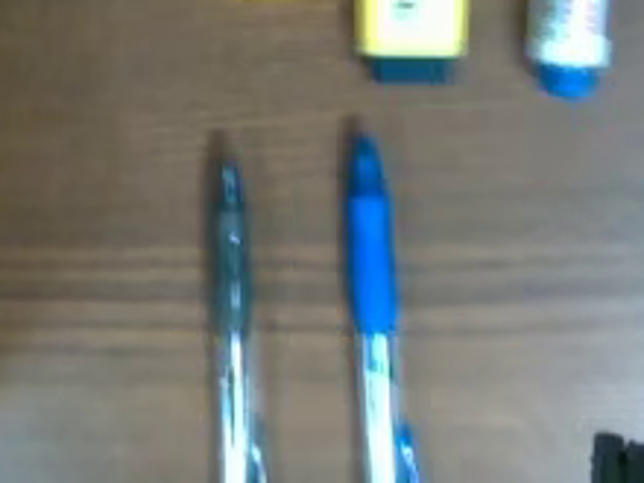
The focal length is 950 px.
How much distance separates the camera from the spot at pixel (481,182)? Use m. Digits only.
0.281

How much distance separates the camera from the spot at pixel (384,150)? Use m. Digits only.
0.281

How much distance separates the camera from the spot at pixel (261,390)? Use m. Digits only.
0.308

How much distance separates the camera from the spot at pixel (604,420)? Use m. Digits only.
0.298

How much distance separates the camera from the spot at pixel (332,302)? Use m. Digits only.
0.296

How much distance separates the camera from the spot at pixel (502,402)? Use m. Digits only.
0.300

